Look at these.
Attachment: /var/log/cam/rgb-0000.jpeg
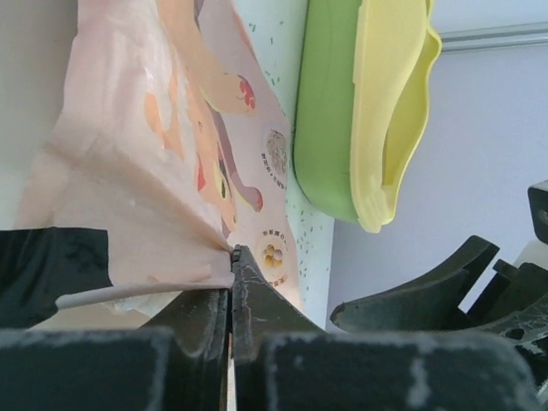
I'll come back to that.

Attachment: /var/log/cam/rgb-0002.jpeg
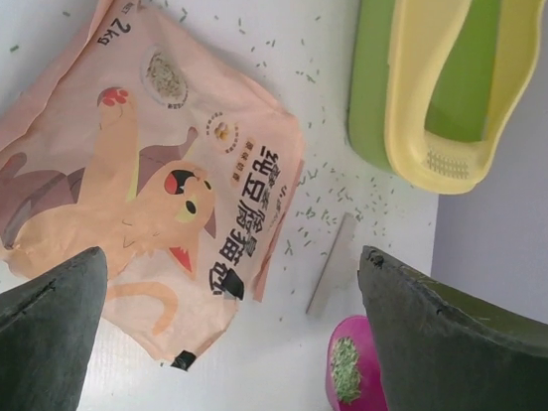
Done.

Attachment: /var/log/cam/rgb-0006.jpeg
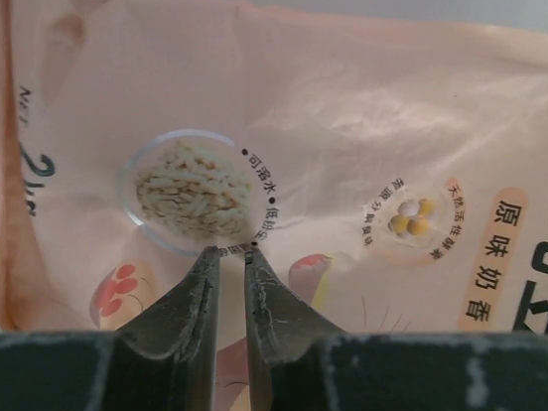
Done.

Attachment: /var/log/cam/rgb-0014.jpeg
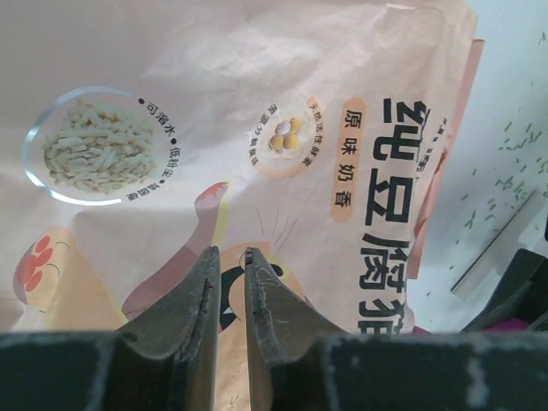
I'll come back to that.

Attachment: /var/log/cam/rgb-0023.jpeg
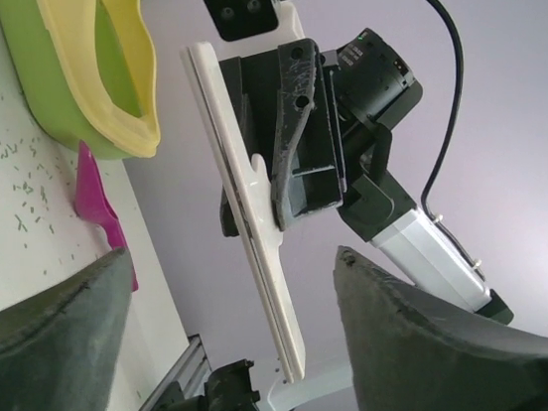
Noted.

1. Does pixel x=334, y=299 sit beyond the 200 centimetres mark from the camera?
No.
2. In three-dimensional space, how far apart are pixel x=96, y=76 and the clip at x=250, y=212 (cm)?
45.2 centimetres.
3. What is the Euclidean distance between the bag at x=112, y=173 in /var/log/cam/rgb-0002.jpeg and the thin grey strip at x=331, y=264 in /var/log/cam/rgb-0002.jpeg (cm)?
36.5 centimetres.
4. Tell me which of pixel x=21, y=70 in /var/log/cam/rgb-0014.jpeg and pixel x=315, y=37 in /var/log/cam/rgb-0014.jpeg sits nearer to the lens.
Pixel x=21, y=70 in /var/log/cam/rgb-0014.jpeg.
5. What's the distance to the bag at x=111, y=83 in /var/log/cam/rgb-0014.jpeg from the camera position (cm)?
15.4 centimetres.
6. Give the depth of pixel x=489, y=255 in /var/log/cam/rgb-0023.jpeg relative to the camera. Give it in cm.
85.2 centimetres.
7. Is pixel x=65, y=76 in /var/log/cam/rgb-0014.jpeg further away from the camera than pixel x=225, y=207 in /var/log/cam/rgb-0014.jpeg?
No.
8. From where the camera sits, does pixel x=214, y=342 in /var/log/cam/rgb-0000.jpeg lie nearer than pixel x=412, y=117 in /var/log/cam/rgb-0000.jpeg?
Yes.
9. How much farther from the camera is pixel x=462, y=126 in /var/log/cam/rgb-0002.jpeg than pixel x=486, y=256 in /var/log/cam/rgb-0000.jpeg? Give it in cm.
36.5 centimetres.
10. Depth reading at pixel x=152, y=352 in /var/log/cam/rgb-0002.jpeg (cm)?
36.6 centimetres.
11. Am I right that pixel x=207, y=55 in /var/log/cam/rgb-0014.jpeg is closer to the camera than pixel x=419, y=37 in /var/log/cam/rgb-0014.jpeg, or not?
Yes.
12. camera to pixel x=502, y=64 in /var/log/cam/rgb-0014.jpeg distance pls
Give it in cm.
33.8 centimetres.
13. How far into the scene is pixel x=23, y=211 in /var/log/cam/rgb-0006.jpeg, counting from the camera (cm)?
15.2 centimetres.
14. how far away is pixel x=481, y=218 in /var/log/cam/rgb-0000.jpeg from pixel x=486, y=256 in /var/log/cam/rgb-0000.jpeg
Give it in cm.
50.9 centimetres.
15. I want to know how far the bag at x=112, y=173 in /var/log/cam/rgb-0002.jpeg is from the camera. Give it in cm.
29.4 centimetres.
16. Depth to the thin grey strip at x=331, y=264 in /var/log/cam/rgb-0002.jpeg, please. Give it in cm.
58.7 centimetres.
